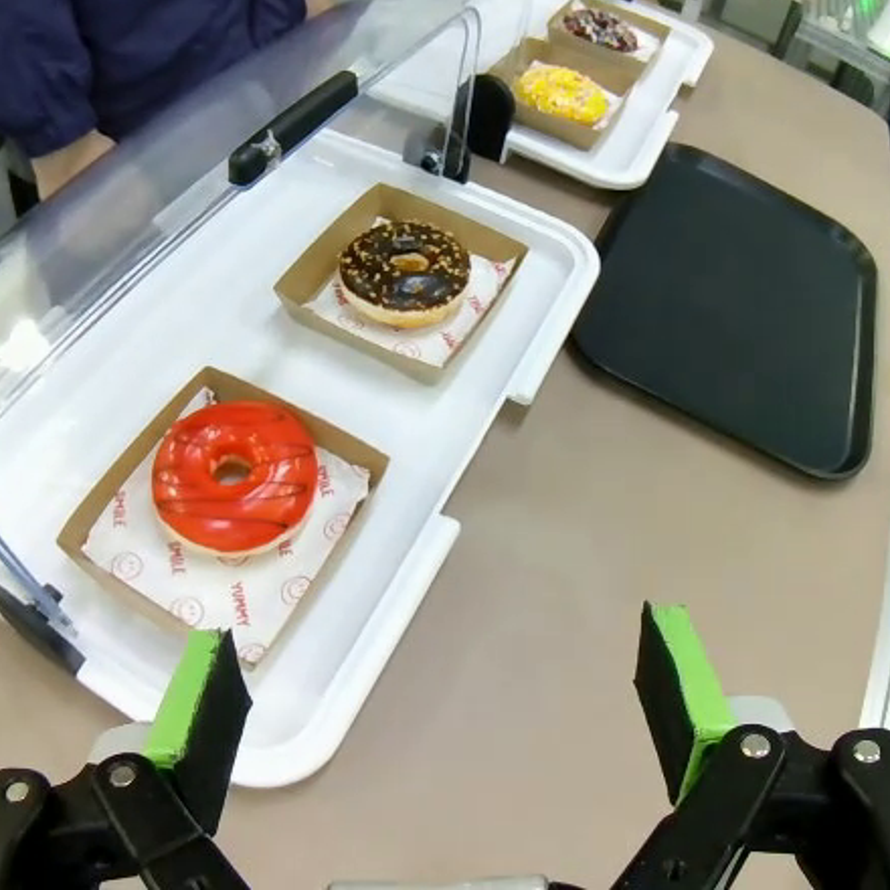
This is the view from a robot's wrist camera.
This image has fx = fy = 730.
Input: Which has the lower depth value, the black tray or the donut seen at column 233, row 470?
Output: the donut
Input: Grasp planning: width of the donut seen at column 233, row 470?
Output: 91 mm
